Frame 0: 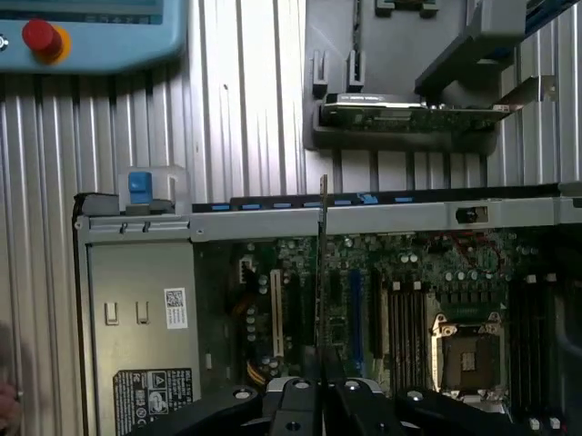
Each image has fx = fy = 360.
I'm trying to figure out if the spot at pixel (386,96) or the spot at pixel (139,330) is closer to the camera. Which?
the spot at pixel (139,330)

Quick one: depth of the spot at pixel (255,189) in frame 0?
Estimated at 15.3 inches.

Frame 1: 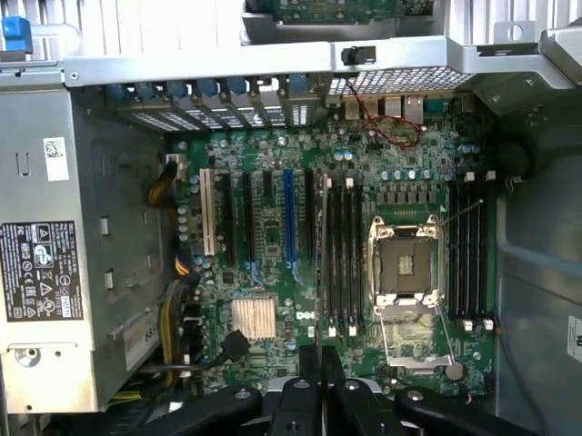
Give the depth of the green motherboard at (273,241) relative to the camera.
Roughly 14.5 inches.

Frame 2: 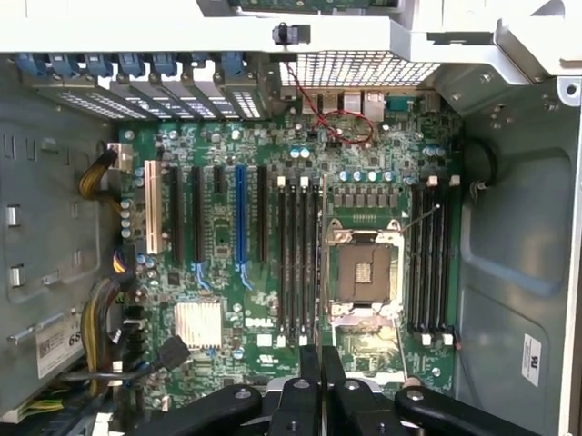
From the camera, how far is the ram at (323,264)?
Roughly 13.5 inches.

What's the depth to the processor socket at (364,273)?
The camera is 13.6 inches from the processor socket at (364,273).

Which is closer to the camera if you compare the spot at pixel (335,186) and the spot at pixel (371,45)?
The spot at pixel (371,45).

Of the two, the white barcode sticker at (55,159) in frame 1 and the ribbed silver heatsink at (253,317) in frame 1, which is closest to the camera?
The white barcode sticker sits closer.

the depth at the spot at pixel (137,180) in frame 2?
Around 13.1 inches.

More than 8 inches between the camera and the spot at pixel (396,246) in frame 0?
yes

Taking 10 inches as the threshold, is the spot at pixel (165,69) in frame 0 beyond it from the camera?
yes

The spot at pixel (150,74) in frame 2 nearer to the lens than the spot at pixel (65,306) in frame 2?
yes

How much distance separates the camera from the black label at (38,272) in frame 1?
Depth: 8.8 inches.

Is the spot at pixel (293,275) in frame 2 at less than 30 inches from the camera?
yes

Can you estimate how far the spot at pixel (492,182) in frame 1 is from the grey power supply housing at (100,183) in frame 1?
Around 13.8 inches, point to point.

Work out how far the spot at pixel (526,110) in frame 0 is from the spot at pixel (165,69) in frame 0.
15.6 inches or so.

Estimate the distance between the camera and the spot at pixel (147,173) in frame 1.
Somewhere near 12.7 inches.

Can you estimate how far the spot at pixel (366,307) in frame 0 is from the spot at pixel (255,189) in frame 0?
It comes to 6.8 inches.

